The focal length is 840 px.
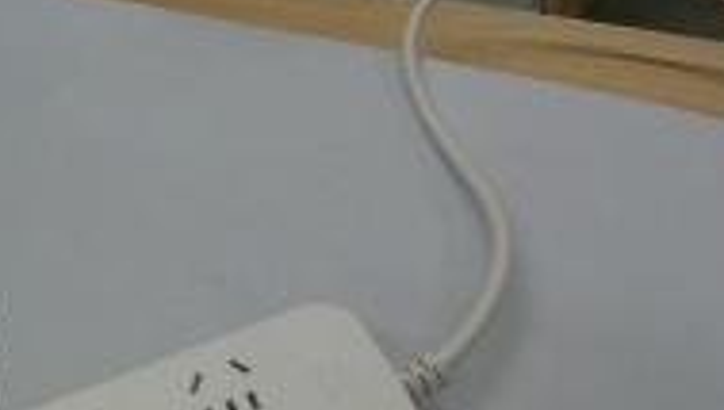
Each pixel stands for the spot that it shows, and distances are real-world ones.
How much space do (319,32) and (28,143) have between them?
0.558 feet

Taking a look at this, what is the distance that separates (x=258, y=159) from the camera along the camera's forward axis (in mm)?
373

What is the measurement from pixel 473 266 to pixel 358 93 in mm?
132

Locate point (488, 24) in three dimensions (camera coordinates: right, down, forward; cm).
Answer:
(6.6, -9.6, 45.9)

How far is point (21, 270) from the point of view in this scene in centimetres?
33.1

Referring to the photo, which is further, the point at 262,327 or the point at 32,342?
the point at 32,342

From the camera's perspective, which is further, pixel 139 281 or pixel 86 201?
pixel 86 201

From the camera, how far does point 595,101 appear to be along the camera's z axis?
37.9 centimetres

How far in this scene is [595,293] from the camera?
291mm

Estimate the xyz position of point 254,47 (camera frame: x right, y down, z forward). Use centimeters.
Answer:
(-5.9, -8.5, 45.5)

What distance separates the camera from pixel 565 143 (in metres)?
0.36

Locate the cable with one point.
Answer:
(469, 174)

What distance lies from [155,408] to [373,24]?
11.72 inches

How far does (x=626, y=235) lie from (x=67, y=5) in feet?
1.27

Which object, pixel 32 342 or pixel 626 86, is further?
pixel 626 86

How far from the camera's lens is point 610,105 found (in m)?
0.38

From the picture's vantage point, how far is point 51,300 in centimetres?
31.4

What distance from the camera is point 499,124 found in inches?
14.65
